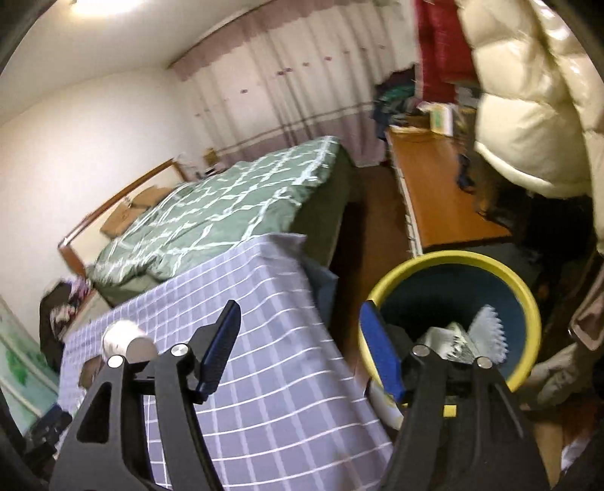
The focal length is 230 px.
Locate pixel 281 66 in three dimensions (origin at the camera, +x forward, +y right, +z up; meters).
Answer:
(2.190, -0.221, 2.209)

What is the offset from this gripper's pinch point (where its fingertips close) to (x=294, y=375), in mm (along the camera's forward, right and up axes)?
(56, -6, -79)

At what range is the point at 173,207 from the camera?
1938mm

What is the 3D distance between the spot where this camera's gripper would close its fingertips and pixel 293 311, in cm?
12.1

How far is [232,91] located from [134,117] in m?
1.372

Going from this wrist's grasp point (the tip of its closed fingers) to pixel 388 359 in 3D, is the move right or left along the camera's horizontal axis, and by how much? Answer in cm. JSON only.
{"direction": "right", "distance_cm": 3.3}

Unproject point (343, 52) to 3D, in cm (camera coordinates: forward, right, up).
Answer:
(192.1, 50.1, 222.7)

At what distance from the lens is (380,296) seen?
0.287 metres

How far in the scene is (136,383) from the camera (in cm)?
5.7

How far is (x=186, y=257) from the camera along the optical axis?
914mm

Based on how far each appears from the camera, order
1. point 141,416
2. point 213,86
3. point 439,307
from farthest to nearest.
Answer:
point 213,86 > point 439,307 > point 141,416

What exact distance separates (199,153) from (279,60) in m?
1.825

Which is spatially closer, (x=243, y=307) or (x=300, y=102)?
(x=243, y=307)

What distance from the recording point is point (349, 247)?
1.621 metres

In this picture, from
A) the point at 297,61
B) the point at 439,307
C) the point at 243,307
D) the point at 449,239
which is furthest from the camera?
the point at 297,61

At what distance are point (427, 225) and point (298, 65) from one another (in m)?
2.668

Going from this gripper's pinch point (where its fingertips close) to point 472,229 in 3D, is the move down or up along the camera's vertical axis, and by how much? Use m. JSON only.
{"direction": "up", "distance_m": 0.082}

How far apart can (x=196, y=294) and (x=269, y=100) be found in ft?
9.623

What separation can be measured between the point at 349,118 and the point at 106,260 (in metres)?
2.928

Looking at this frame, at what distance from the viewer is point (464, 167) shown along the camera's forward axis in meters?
0.676

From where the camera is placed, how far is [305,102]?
242.7 centimetres

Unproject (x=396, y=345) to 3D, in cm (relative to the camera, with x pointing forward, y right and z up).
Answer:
(7.8, 3.7, -3.8)

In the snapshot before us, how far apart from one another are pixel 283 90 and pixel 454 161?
7.832 ft

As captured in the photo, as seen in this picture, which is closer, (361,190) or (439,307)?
(439,307)

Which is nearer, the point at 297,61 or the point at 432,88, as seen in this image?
the point at 432,88

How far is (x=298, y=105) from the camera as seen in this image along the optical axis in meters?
2.474

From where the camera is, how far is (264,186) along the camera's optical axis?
50.85 inches
